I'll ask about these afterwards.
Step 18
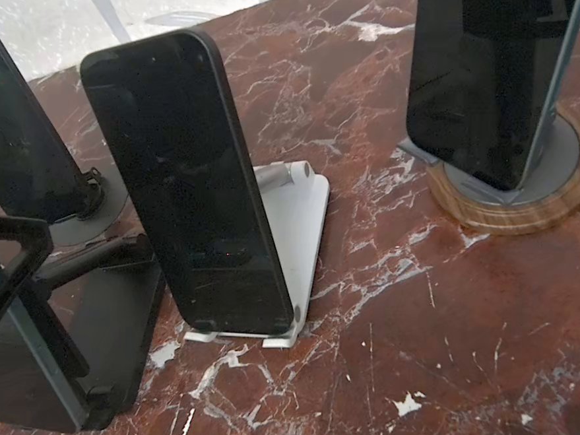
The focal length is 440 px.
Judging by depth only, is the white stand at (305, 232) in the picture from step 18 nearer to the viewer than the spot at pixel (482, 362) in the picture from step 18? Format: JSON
{"answer": false}
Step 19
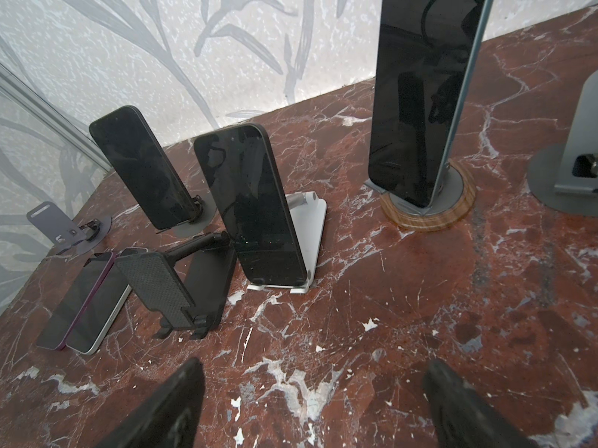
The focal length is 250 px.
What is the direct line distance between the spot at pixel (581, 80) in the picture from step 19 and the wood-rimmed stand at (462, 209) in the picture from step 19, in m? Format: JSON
{"answer_m": 0.208}
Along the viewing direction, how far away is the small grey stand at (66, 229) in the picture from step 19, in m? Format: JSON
{"answer_m": 0.482}
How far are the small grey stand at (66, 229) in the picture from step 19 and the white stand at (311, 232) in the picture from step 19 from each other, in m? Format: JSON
{"answer_m": 0.478}
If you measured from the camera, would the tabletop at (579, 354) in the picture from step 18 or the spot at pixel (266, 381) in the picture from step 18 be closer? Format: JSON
{"answer": "tabletop at (579, 354) in the picture from step 18"}
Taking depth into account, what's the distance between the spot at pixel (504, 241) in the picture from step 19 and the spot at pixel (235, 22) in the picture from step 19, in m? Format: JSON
{"answer_m": 0.510}
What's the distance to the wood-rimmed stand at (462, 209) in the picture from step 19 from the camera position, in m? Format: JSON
{"answer_m": 0.236}
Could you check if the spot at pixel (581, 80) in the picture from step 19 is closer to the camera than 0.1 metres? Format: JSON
{"answer": false}
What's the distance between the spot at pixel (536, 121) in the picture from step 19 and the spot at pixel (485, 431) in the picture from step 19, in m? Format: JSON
{"answer_m": 0.329}
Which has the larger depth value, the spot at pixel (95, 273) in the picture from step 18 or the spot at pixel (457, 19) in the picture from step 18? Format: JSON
{"answer": "spot at pixel (95, 273) in the picture from step 18"}
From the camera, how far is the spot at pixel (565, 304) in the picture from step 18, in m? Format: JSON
{"answer_m": 0.208}
